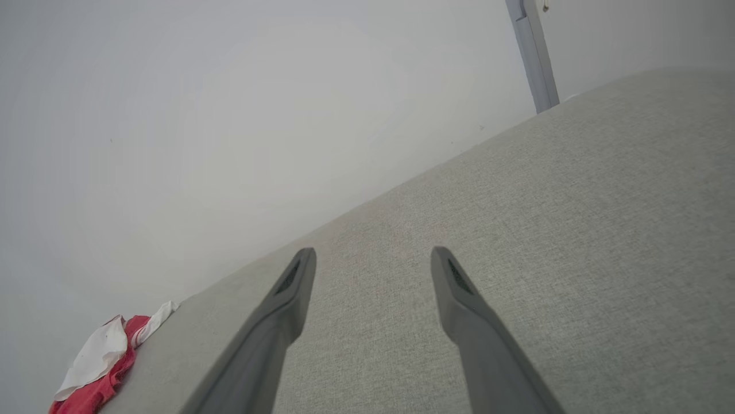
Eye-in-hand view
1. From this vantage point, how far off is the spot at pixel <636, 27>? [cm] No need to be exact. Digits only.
52
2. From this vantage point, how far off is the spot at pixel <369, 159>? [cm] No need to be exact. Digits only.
60
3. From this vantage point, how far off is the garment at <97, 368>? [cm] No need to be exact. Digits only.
48
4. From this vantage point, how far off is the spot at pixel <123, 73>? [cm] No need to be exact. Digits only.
52
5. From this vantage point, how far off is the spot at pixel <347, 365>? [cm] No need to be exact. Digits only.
23
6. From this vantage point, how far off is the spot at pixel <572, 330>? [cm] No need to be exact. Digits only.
17
